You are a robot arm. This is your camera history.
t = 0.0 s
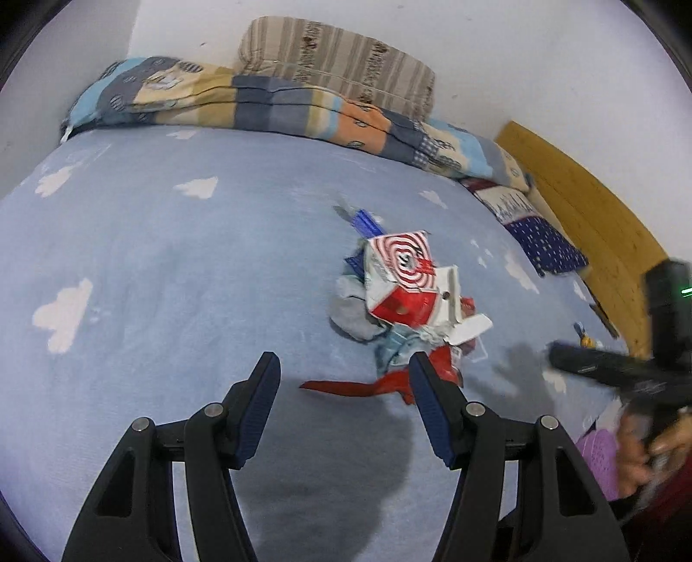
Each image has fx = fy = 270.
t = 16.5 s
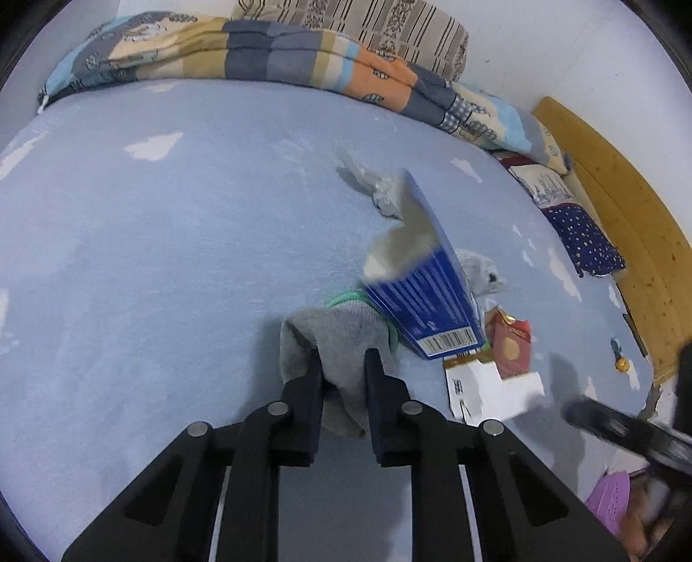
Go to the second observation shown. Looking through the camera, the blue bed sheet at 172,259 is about 16.7 cm away.
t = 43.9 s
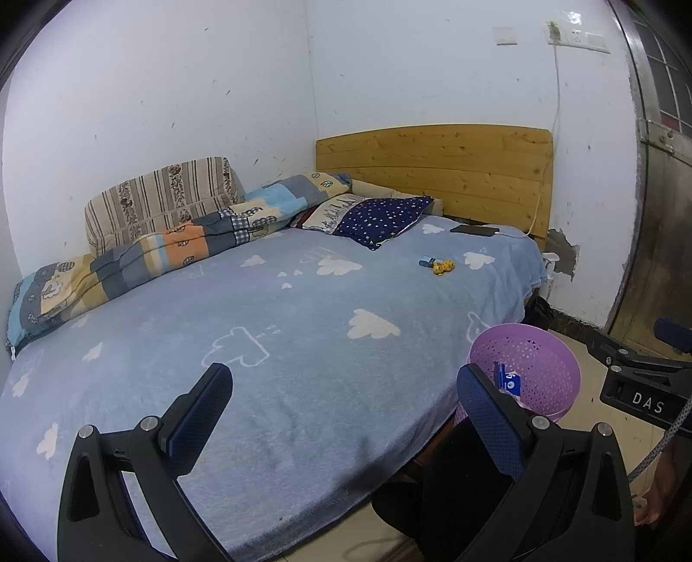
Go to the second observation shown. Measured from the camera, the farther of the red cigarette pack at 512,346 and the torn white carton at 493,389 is the red cigarette pack.
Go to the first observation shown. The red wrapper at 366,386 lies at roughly 24.4 cm from the camera.
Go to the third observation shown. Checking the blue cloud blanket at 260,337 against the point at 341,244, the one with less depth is the blue cloud blanket at 260,337.
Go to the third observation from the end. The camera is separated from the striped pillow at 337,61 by 70.5 cm.
